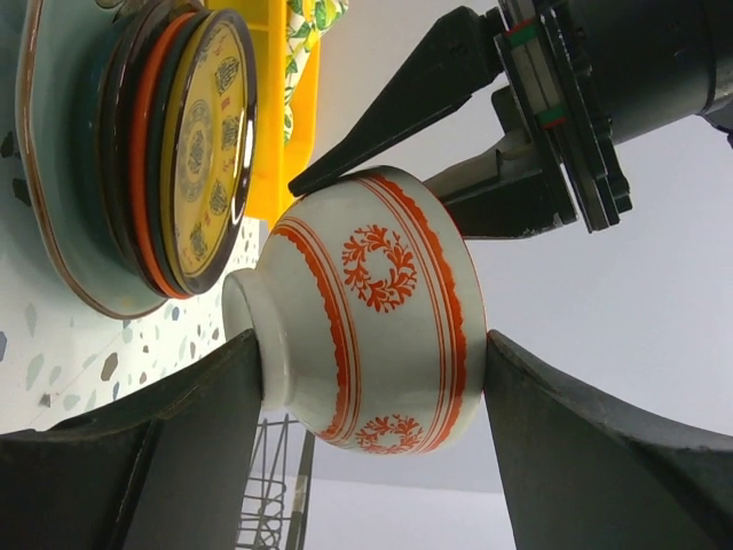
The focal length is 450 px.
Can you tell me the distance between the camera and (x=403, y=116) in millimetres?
140

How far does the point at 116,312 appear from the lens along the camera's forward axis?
21.8cm

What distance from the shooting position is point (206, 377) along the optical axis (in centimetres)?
9.8

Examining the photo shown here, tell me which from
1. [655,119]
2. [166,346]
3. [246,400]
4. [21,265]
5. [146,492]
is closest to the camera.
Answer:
[146,492]

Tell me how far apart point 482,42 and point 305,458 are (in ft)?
1.54

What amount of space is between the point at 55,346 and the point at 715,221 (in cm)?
81.6

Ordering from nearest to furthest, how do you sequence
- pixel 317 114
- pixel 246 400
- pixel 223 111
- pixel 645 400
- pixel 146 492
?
pixel 146 492, pixel 246 400, pixel 223 111, pixel 317 114, pixel 645 400

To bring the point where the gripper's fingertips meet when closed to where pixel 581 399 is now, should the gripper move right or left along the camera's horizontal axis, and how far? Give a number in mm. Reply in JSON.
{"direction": "right", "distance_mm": 40}

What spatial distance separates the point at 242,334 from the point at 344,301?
0.03m

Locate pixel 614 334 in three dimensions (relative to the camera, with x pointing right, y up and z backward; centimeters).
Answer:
(40.0, -8.7, -74.9)

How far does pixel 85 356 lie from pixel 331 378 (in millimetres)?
176

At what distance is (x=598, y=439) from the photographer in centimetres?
6.7

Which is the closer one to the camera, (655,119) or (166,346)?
(655,119)

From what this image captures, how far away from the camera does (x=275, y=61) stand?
34.6cm

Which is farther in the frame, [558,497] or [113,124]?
[113,124]

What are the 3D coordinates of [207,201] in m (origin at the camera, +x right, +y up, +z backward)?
(-0.105, 0.051, -0.282)

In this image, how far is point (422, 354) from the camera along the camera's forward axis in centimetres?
13.1

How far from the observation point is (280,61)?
1.139 ft

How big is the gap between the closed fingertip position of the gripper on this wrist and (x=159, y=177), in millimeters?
111

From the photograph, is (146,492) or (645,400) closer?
(146,492)

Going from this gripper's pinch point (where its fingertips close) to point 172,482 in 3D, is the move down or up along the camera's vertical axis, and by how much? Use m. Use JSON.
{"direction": "down", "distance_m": 0.018}

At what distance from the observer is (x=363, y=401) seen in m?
0.13

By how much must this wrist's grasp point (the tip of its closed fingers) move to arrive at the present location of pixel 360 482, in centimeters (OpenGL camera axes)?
(-3.0, -38.4, -74.9)

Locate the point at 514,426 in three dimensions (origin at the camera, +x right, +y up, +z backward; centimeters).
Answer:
(3.4, -3.5, -10.8)

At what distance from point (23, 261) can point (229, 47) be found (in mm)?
153

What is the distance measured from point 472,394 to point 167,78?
16.7cm

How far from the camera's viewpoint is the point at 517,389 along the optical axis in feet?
0.35
